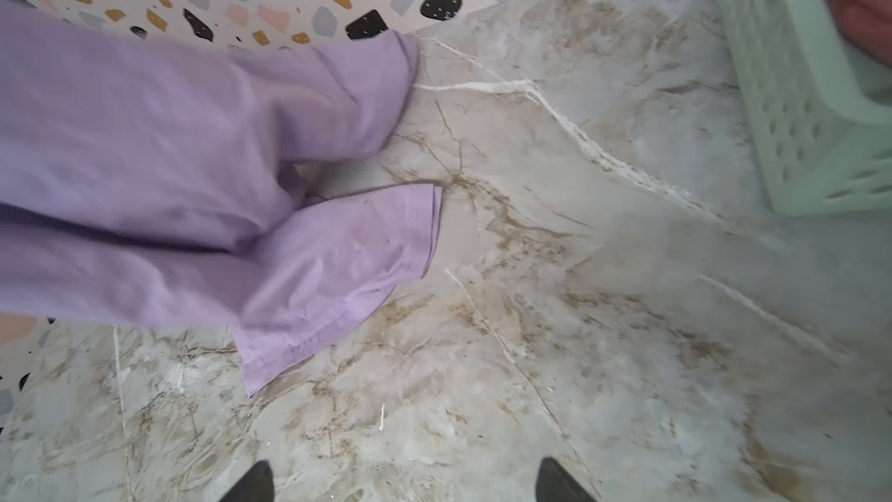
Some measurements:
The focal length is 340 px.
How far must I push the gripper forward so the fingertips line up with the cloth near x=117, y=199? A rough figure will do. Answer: approximately 146mm
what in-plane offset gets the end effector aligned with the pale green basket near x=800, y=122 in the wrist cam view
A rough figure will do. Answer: 192mm right and 80mm up
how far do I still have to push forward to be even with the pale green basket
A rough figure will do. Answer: approximately 114mm
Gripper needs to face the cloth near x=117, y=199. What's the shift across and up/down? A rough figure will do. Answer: 173mm left and 39mm up
